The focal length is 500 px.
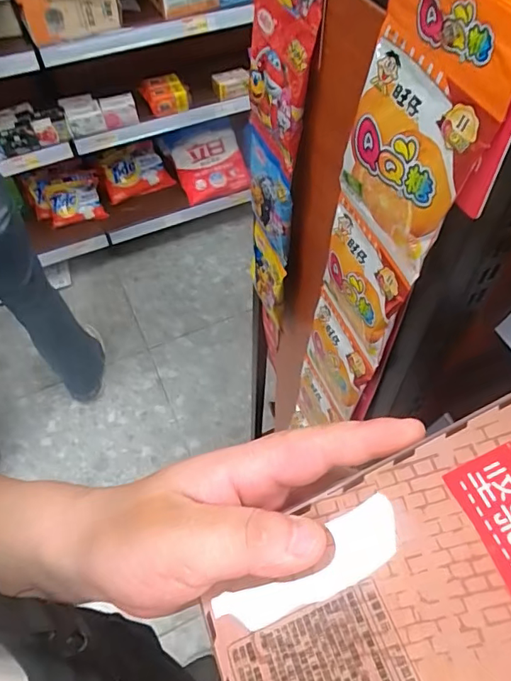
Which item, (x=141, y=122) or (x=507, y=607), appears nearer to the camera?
(x=507, y=607)

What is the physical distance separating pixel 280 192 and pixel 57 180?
1676 millimetres

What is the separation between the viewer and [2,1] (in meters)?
1.175

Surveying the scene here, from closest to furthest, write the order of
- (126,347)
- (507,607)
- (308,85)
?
(507,607) < (308,85) < (126,347)

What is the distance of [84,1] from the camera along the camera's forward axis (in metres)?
1.213

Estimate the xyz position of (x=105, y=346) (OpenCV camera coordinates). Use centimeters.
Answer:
(-53.2, 1.8, 180.7)

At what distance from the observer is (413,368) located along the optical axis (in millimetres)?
385

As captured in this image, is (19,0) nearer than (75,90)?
Yes

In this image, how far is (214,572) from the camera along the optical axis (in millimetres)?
201

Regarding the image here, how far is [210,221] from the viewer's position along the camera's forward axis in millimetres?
2039

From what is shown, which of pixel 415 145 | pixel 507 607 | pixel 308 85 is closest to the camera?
pixel 507 607

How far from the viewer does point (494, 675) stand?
6.75 inches

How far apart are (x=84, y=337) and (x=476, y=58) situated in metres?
1.399

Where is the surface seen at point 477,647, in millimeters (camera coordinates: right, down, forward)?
(77, 106, 176)

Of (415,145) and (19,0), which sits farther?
(19,0)

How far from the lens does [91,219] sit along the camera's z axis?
189.3 centimetres

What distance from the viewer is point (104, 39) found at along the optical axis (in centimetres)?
131.3

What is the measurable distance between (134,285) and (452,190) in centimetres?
182.4

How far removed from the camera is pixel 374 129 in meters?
0.273

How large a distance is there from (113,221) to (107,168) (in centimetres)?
19.8

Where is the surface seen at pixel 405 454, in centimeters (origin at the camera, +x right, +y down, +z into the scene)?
(6.4, 4.8, 21.2)

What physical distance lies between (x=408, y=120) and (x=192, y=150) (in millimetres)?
1840

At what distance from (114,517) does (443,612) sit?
0.138 meters
